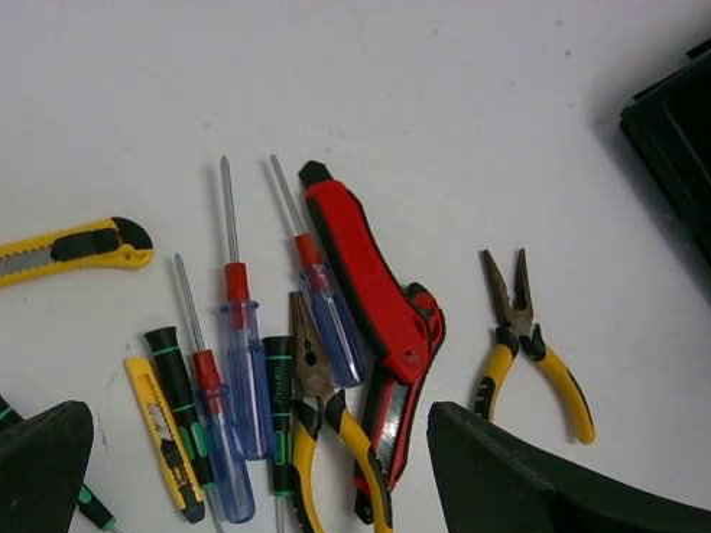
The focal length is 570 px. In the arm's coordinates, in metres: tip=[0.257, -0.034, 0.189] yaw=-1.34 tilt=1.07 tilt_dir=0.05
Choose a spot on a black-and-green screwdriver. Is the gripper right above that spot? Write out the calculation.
Black-and-green screwdriver: at (162, 340)
Going straight down, the gripper lands at: (171, 430)
Error right in the picture ≈ -0.008 m
Error up in the picture ≈ 0.050 m
Picture right, in the arm's axes = (cos(yaw), sin(yaw)) = (cos(-1.34), sin(-1.34)) = (0.229, -0.973)
Picture up, in the arm's axes = (-sin(yaw), cos(yaw)) = (0.973, 0.229)
Move = error right × picture right + error up × picture up = -0.008 × (0.229, -0.973) + 0.050 × (0.973, 0.229) = (0.047, 0.019) m
Goal = tip + move = (0.257, -0.034) + (0.047, 0.019) = (0.304, -0.015) m
Length of the move = √(0.047² + 0.019²) = 0.051 m
Lined up (within 0.02 m)? 0.051 ≥ 0.02, so no
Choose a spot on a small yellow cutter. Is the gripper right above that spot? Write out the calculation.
Small yellow cutter: at (113, 241)
Going straight down, the gripper lands at: (171, 430)
Error right in the picture ≈ -0.037 m
Error up in the picture ≈ 0.105 m
Picture right, in the arm's axes = (cos(yaw), sin(yaw)) = (cos(-1.34), sin(-1.34)) = (0.229, -0.973)
Picture up, in the arm's axes = (-sin(yaw), cos(yaw)) = (0.973, 0.229)
Move = error right × picture right + error up × picture up = -0.037 × (0.229, -0.973) + 0.105 × (0.973, 0.229) = (0.094, 0.060) m
Goal = tip + move = (0.257, -0.034) + (0.094, 0.060) = (0.351, 0.026) m
Length of the move = √(0.094² + 0.060²) = 0.112 m
Lined up (within 0.02 m)? 0.112 ≥ 0.02, so no
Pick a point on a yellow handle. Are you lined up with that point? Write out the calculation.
Yellow handle: at (554, 369)
Going straight down, the gripper lands at: (171, 430)
Error right in the picture ≈ 0.274 m
Error up in the picture ≈ 0.043 m
Picture right, in the arm's axes = (cos(yaw), sin(yaw)) = (cos(-1.34), sin(-1.34)) = (0.229, -0.973)
Picture up, in the arm's axes = (-sin(yaw), cos(yaw)) = (0.973, 0.229)
Move = error right × picture right + error up × picture up = 0.274 × (0.229, -0.973) + 0.043 × (0.973, 0.229) = (0.105, -0.257) m
Goal = tip + move = (0.257, -0.034) + (0.105, -0.257) = (0.362, -0.291) m
Length of the move = √(0.105² + (-0.257)²) = 0.278 m
Lined up (within 0.02 m)? 0.278 ≥ 0.02, so no
